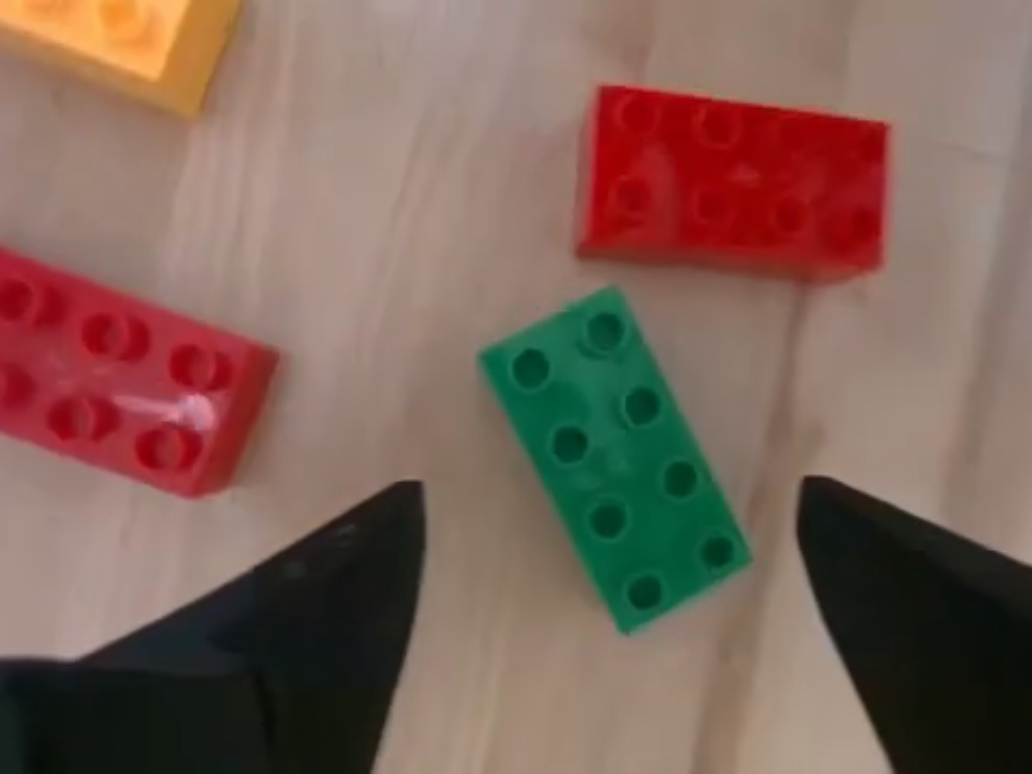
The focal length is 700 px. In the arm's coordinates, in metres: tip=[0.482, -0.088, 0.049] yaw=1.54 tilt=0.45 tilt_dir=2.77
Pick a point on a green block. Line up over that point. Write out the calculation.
Green block: pixel (618, 456)
Where the gripper would land: (576, 501)
Offset right in the image ~ 0.008 m
Offset up in the image ~ 0.008 m
Image right, in the arm's axes = (cos(yaw), sin(yaw)) = (cos(1.54), sin(1.54)) = (0.031, 1.000)
Image up, in the arm's axes = (-sin(yaw), cos(yaw)) = (-1.000, 0.031)
Move = offset right * image right + offset up * image up = 0.008 * (0.031, 1.000) + 0.008 * (-1.000, 0.031) = (-0.008, 0.008) m
Target = tip + move = (0.482, -0.088) + (-0.008, 0.008) = (0.474, -0.080) m
Length of the move = sqrt((-0.008)**2 + 0.008**2) = 0.011 m
Already lined up (within 0.02 m)? 0.011 < 0.02, so yes
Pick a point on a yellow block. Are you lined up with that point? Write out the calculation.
Yellow block: pixel (97, 33)
Where the gripper would land: (576, 501)
Offset right in the image ~ -0.089 m
Offset up in the image ~ 0.086 m
Image right, in the arm's axes = (cos(yaw), sin(yaw)) = (cos(1.54), sin(1.54)) = (0.031, 1.000)
Image up, in the arm's axes = (-sin(yaw), cos(yaw)) = (-1.000, 0.031)
Move = offset right * image right + offset up * image up = -0.089 * (0.031, 1.000) + 0.086 * (-1.000, 0.031) = (-0.089, -0.086) m
Target = tip + move = (0.482, -0.088) + (-0.089, -0.086) = (0.393, -0.174) m
Length of the move = sqrt((-0.089)**2 + (-0.086)**2) = 0.124 m
Lined up (within 0.02 m)? 0.124 >= 0.02, so no
